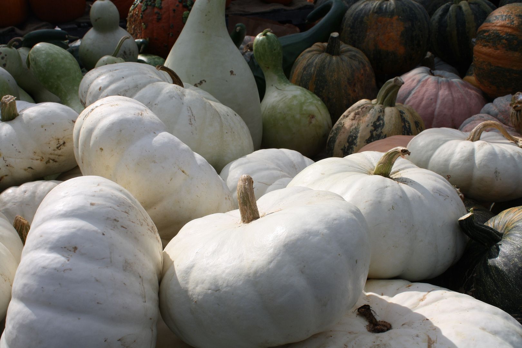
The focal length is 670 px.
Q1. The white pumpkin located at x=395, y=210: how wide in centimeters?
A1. About 25 cm, judging by the image.

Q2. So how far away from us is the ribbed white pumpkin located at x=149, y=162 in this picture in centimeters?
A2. The depth is 100 cm.

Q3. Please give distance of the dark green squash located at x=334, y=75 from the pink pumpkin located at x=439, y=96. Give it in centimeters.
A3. Close to 26 cm.

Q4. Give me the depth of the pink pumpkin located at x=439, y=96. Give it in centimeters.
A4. The pink pumpkin located at x=439, y=96 sits about 165 cm away.

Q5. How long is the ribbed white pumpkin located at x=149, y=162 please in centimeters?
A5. That's around 26 cm.

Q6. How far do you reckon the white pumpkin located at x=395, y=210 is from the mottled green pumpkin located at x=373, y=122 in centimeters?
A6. I get 51 cm.

